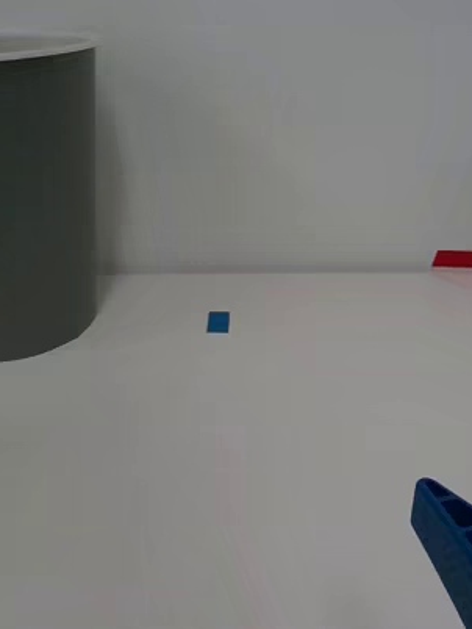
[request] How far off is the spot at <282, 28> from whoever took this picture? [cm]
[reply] ~52.2 cm
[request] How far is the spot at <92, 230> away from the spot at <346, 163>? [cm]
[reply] ~24.1 cm
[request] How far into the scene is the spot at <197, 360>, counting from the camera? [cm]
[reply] ~48.9 cm
